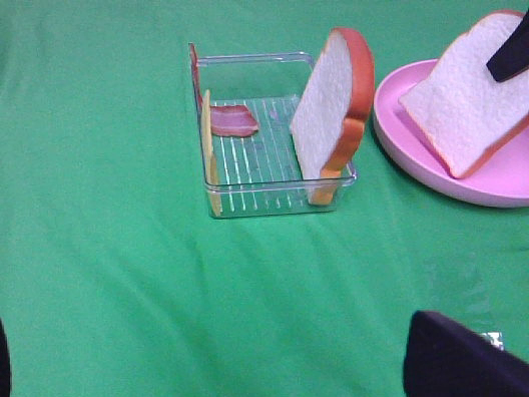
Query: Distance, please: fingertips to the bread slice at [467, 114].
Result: The bread slice at [467, 114] is 44.6 centimeters away.
